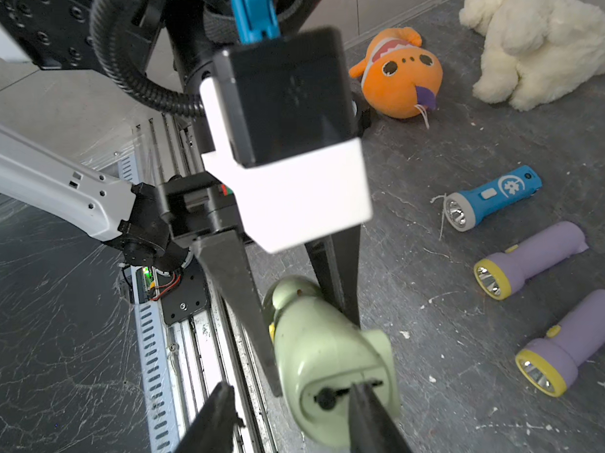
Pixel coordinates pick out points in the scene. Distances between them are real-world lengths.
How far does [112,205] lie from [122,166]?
304 mm

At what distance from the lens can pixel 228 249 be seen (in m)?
0.151

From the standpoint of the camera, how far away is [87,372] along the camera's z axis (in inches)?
18.99

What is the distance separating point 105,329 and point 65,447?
14.3 cm

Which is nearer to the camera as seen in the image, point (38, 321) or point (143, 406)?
point (143, 406)

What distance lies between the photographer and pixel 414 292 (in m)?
0.432

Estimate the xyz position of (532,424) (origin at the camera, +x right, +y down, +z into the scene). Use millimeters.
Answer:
(238, 191, 357)

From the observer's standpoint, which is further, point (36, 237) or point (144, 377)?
point (36, 237)

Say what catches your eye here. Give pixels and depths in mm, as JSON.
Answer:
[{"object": "orange fish plush", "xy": [400, 72], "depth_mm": 466}, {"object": "plug", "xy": [326, 399], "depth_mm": 113}, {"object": "white plush", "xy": [539, 27], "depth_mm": 418}]

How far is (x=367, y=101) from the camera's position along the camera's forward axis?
0.519 meters

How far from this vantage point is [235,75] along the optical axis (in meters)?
0.070

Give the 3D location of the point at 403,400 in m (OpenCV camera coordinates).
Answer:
(0.115, 0.185, 0.389)

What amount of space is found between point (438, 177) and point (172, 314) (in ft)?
1.422

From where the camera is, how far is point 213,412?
0.271ft

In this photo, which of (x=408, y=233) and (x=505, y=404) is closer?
(x=505, y=404)

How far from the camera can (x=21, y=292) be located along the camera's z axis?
0.565 m

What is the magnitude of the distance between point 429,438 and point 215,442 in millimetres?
371

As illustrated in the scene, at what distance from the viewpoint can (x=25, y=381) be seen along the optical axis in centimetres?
49.8
